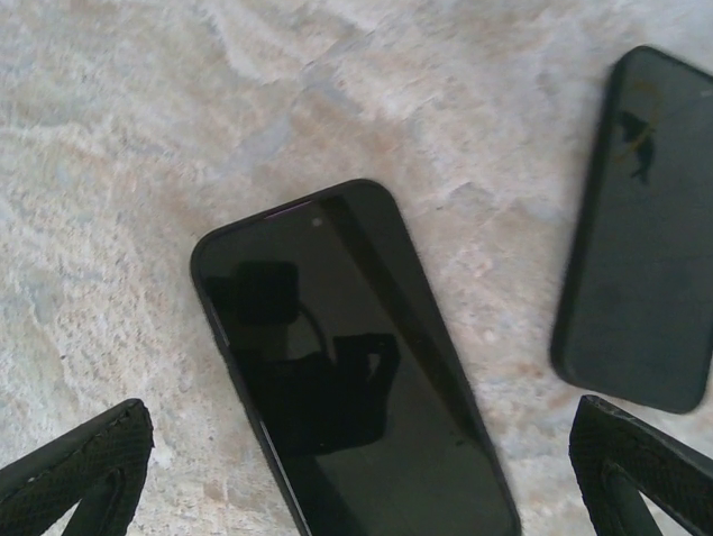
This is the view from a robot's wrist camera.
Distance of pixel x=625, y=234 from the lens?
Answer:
18.1 centimetres
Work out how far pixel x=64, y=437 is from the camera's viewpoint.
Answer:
7.3 centimetres
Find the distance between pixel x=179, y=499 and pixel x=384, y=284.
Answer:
9.8 centimetres
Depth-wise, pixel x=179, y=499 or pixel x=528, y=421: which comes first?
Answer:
Pixel x=179, y=499
